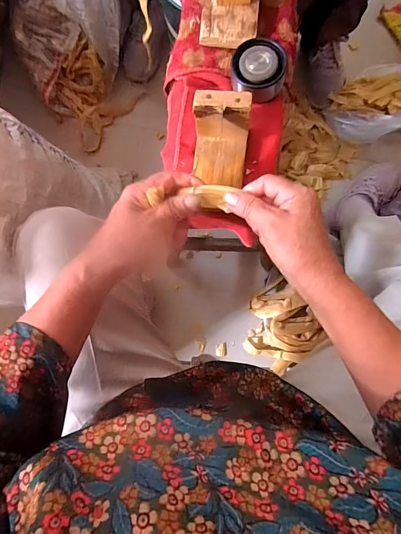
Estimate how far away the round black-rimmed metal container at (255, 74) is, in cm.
40.7
